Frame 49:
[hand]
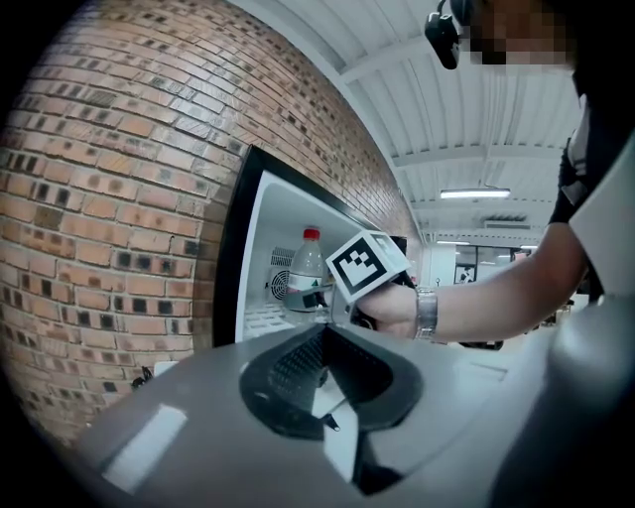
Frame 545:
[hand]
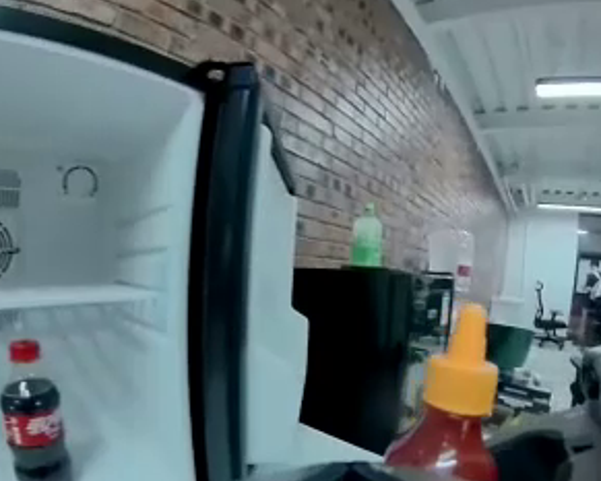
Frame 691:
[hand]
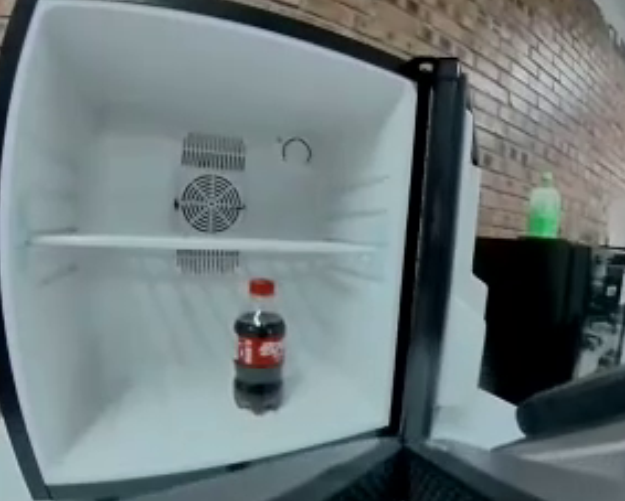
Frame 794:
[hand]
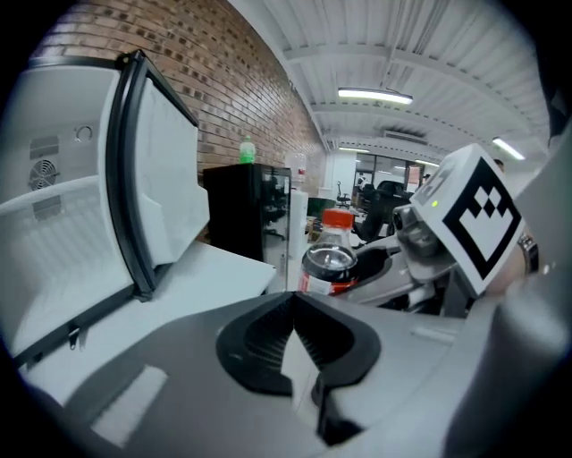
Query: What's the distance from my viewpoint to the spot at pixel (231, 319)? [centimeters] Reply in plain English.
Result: Roughly 6.4 cm.
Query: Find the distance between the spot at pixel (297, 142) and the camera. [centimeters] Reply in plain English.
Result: 204.6 cm.
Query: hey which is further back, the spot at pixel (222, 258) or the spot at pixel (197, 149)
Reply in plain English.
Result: The spot at pixel (197, 149) is the farther one.
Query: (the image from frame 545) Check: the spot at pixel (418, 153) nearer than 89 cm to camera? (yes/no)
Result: no
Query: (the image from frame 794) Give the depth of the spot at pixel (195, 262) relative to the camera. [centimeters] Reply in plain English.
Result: 35.3 cm, roughly.
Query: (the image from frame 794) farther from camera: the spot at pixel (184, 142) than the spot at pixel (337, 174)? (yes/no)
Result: no
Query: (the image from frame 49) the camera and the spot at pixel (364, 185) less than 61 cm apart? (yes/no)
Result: no
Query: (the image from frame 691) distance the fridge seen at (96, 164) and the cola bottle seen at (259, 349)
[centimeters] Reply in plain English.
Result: About 32.4 cm, straight-line.
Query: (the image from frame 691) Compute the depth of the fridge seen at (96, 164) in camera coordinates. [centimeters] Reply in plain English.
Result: The fridge seen at (96, 164) sits about 42.5 cm away.
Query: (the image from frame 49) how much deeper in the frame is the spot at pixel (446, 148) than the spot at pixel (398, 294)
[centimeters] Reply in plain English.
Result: It's 133.4 cm farther away.
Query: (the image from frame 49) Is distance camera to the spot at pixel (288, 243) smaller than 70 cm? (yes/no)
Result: yes
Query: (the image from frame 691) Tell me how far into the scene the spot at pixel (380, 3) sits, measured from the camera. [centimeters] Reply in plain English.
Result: Roughly 74.9 cm from the viewpoint.
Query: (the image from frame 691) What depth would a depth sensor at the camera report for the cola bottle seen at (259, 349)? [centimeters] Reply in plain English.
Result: Roughly 37.0 cm from the viewpoint.
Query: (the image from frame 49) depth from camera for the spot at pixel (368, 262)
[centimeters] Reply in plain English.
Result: I'd say 17.3 cm.
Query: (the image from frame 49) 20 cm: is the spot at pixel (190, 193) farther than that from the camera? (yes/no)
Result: yes
